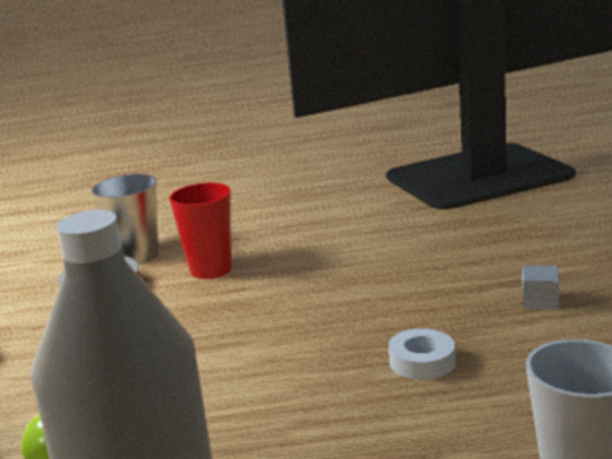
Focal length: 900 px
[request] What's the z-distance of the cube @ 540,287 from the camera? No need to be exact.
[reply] The cube @ 540,287 sits about 94 cm away.
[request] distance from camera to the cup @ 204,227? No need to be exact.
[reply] Around 105 cm.
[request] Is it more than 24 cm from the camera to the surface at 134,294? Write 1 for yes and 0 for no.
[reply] 1
